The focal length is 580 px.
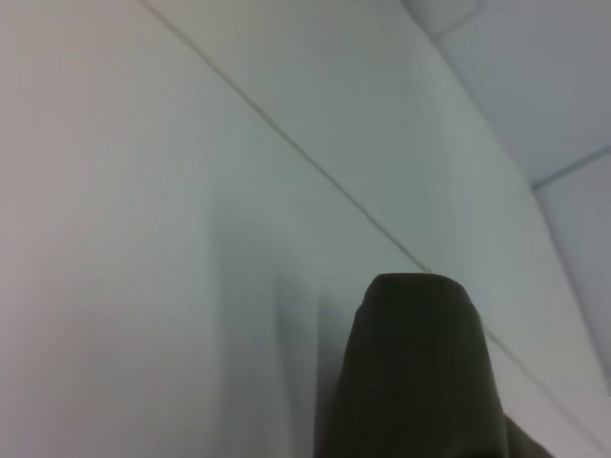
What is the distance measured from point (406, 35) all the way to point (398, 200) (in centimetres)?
39.7

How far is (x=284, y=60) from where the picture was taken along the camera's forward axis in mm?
374

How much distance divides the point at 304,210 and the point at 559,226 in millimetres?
856

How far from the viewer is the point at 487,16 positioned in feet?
2.852

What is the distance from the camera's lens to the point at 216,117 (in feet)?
0.891

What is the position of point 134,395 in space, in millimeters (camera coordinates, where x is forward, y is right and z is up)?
(163, -46, -46)

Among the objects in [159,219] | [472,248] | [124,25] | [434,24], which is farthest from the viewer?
[434,24]

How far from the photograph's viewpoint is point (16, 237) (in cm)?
15.7

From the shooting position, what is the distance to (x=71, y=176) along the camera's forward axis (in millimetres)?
181

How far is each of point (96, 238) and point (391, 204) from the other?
10.77 inches

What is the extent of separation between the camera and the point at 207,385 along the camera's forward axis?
18.8 centimetres

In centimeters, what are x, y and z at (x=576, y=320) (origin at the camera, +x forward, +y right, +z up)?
(85.8, 40.4, -12.8)

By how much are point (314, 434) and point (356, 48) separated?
1.309 ft

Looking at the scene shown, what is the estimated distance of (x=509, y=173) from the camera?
37.54 inches

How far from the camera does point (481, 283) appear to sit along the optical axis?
0.521m

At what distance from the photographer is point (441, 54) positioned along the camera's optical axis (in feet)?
3.007

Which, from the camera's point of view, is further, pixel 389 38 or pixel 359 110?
pixel 389 38

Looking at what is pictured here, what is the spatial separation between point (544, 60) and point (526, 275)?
15.85 inches

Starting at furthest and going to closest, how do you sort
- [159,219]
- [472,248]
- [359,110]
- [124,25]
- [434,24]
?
[434,24], [472,248], [359,110], [124,25], [159,219]

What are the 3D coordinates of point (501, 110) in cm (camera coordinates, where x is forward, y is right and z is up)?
(99.0, 34.2, 20.7)

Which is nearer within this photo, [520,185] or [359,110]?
[359,110]

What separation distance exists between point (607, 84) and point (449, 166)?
0.495m

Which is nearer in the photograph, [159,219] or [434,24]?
[159,219]
